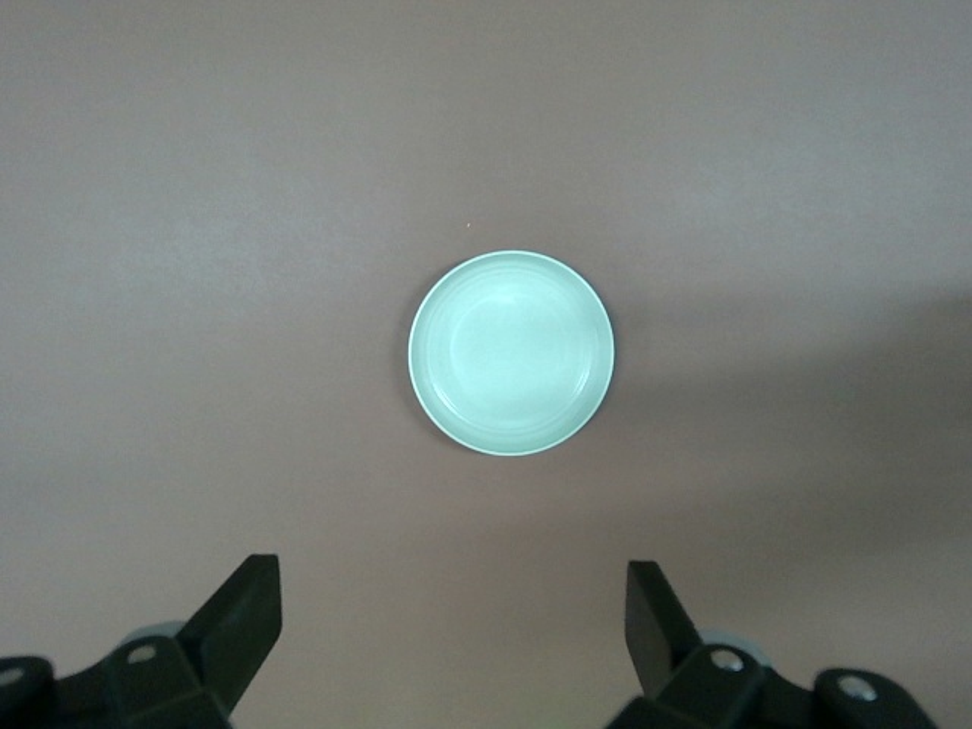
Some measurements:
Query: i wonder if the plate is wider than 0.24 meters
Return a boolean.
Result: False
